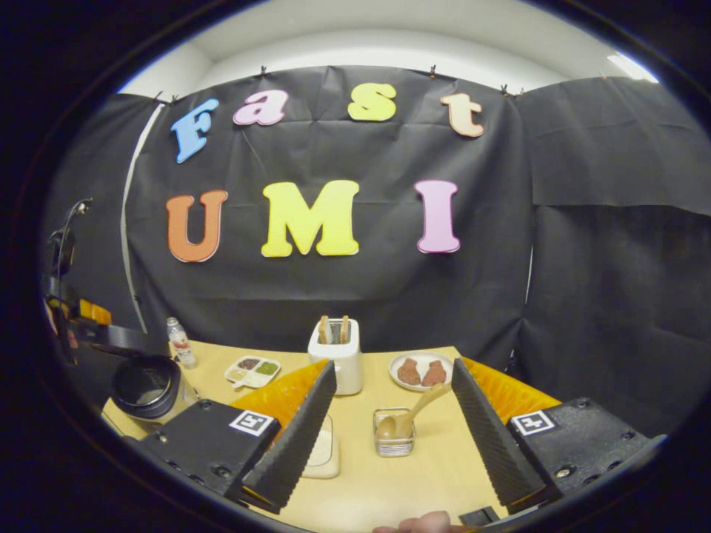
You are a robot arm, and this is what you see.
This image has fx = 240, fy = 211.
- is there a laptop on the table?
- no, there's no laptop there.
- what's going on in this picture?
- a fisheye view past two black and orange gripper jaws shows a light wooden table with a white toaster, some food and a few containers, in front of a black curtain with colorful letters on it.
- How far away from the viewer does the surface at (519, 126) sit? (in mm)
- 784 mm from the camera.
- how far is the surface at (553, 185) from the point @ (393, 437) in real life
(in mm)
- They're about 1163 mm apart.
- How much distance separates the camera from the surface at (555, 163)? (in mm)
- Roughly 668 mm from the viewpoint.
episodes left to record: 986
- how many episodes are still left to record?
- 986 episodes
- What's the z-distance of the point @ (393, 437) from the camera? (in mm)
- Estimated at 344 mm.
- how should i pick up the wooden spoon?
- grip it by the handle and lift gently
